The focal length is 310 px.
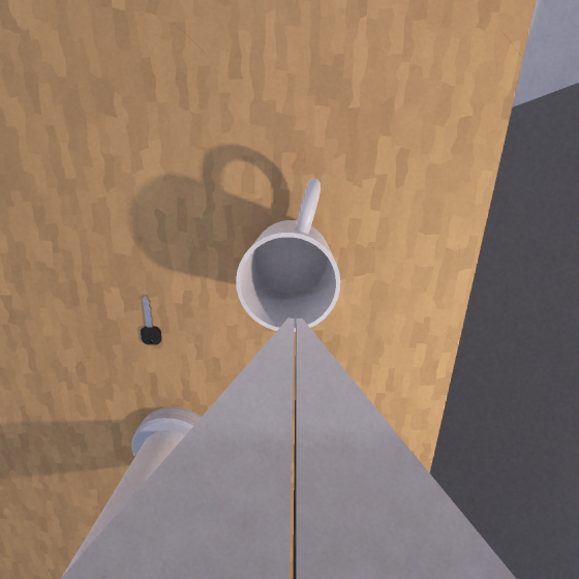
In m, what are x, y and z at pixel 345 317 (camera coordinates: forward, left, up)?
(0.308, -0.056, -0.028)

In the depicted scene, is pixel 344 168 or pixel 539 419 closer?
pixel 344 168

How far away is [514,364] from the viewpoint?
2.348 ft

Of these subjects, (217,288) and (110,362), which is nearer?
(217,288)

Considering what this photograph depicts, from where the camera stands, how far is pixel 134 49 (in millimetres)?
243

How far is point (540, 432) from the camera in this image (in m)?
0.634

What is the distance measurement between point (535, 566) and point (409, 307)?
29.33 inches

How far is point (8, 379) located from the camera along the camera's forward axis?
34.5cm

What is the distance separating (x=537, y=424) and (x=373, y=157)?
0.701 metres

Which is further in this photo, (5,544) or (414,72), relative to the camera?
(5,544)

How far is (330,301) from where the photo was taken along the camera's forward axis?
0.223 metres

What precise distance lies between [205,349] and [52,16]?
301mm

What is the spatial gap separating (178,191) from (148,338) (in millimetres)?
151

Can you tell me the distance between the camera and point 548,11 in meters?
0.725

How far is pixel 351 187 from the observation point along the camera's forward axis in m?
0.270

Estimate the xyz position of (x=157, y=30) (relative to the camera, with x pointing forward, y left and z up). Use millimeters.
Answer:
(239, 101, 199)

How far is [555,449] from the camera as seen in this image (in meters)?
0.595
